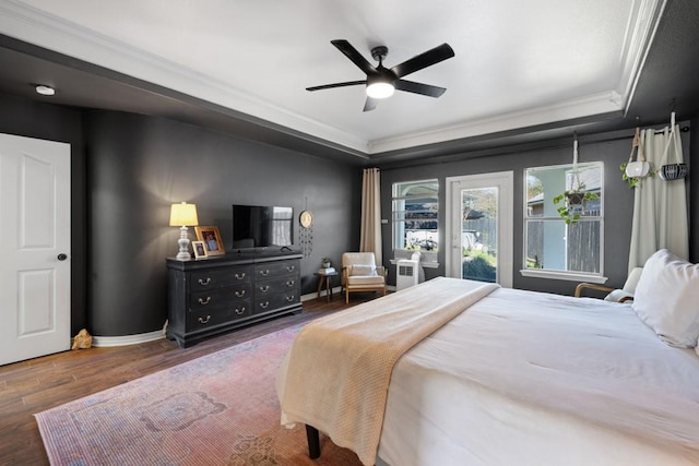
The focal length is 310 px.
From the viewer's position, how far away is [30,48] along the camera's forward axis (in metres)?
2.17

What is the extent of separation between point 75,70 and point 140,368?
8.30 feet

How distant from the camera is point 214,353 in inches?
121

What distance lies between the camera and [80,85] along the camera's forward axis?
2617mm

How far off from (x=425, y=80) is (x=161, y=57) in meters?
2.53

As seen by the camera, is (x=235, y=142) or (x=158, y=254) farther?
(x=235, y=142)

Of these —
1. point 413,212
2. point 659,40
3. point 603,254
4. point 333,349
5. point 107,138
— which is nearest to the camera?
point 333,349

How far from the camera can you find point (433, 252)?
5.53 meters

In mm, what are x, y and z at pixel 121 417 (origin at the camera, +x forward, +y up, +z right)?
(2035, -1228, -1515)

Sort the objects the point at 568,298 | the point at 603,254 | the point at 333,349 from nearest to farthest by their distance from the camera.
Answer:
1. the point at 333,349
2. the point at 568,298
3. the point at 603,254

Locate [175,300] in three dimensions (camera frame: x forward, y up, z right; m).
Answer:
(3.36, -0.74, -1.91)

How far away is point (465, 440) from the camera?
44.7 inches

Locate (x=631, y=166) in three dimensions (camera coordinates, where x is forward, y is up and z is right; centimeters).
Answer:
(345, 75, 318)

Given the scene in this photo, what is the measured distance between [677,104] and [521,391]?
3572 mm

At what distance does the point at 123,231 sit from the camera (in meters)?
3.30

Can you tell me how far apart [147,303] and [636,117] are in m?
5.76

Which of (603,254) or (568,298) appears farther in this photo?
(603,254)

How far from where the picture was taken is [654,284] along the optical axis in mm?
1959

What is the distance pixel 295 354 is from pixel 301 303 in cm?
325

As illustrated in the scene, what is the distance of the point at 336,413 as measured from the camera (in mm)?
1455

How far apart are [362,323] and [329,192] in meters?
4.12

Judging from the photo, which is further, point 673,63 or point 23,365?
point 23,365

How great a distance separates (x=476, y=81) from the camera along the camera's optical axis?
10.4 ft
